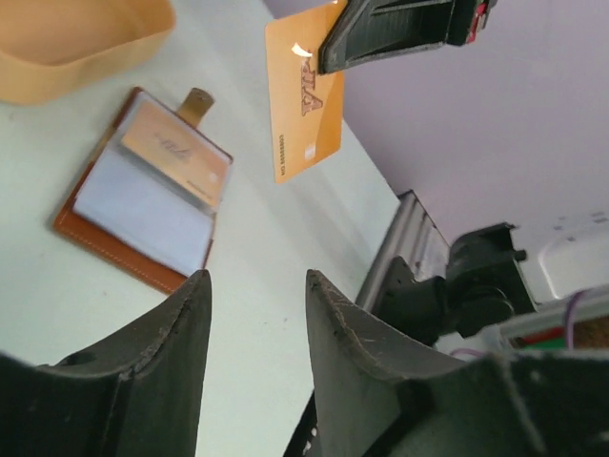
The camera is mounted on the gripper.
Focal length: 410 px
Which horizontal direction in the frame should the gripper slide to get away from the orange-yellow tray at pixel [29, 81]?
right
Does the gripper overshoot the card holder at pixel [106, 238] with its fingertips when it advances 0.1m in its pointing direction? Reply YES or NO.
YES
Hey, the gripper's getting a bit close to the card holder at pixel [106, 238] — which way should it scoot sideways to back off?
right
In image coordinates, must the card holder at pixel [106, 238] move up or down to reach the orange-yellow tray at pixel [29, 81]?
up
